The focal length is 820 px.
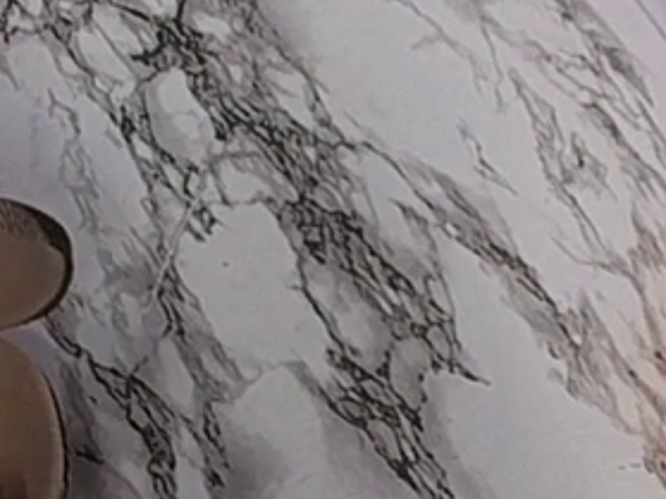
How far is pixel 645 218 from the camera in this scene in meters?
0.372

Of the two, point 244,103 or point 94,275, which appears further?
point 244,103

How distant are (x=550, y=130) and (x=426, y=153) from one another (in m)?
0.080

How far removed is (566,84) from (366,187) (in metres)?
0.152

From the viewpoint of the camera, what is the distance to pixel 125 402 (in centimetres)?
22.3

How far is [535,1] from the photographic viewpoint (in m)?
0.420

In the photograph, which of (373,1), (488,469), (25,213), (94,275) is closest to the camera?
(25,213)

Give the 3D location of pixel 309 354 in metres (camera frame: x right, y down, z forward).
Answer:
(-0.007, 0.033, 0.257)

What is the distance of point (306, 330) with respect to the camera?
10.27 inches

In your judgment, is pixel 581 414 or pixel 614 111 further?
pixel 614 111

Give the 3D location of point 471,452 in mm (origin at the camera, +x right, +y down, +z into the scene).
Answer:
(47, 67, 267)

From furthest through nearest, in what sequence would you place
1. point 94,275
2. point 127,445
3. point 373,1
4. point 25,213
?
point 373,1 → point 94,275 → point 127,445 → point 25,213

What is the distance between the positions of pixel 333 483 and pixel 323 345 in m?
0.045

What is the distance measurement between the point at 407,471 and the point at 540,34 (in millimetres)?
251

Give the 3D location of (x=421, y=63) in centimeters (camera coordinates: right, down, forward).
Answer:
(3.9, -8.1, 35.0)

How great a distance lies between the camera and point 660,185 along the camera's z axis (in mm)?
391

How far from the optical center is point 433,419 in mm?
266

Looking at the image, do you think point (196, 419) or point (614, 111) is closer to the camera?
point (196, 419)

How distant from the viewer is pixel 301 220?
0.281 m

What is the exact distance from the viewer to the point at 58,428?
0.189m

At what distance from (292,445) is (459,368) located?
0.071 m

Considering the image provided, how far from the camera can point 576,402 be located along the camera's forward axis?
29.8 centimetres

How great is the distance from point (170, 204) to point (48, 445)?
98mm
